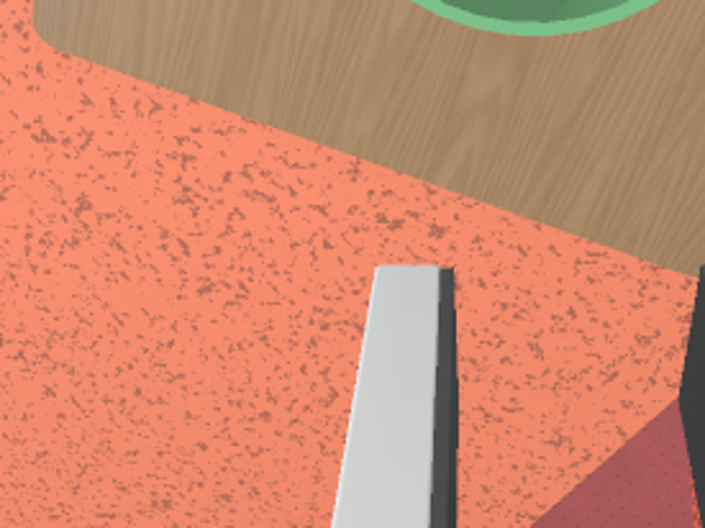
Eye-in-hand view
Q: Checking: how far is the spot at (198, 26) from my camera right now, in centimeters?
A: Close to 33.2 centimeters.
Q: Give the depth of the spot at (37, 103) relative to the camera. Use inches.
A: Somewhere near 14.5 inches.
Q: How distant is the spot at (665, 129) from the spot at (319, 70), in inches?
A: It comes to 4.5 inches.
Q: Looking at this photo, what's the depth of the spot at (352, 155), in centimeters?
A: Somewhere near 34.9 centimeters.
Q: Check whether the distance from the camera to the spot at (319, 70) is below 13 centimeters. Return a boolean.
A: false
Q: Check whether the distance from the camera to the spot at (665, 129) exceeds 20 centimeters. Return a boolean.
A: true
